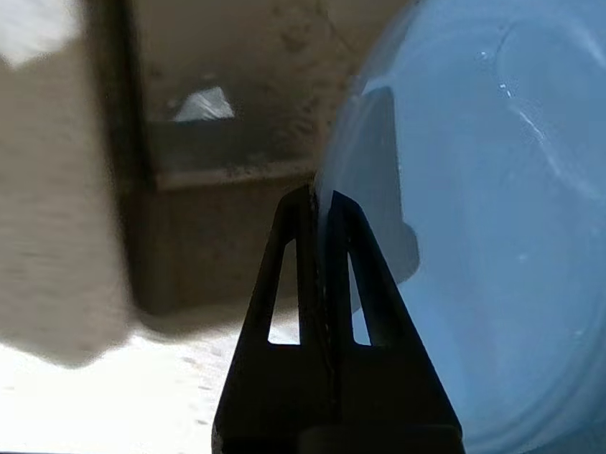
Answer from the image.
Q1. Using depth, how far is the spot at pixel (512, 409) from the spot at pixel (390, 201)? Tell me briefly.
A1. Just about 10.8 cm.

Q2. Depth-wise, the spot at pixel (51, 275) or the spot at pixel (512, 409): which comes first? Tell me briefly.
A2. The spot at pixel (51, 275) is closer to the camera.

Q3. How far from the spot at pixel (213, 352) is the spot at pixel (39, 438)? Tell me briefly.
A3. My estimate is 6.8 cm.

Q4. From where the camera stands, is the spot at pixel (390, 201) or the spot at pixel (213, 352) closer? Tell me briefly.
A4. Looks like the spot at pixel (390, 201).

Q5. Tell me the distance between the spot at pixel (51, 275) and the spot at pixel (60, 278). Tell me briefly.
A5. About 0.3 cm.

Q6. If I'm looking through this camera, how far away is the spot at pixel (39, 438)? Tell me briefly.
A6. Roughly 15.9 cm from the viewpoint.

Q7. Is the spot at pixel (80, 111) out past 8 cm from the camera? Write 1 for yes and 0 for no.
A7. 1

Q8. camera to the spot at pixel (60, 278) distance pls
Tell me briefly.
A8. About 15.1 cm.

